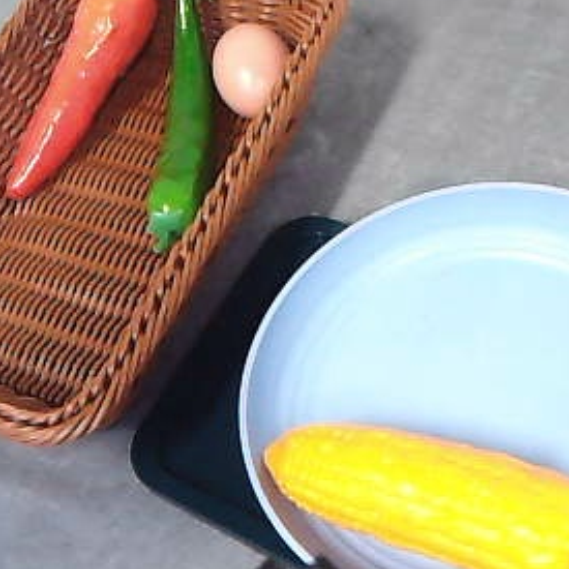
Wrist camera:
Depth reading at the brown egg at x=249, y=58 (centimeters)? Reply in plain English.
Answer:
Maybe 48.2 centimetres.
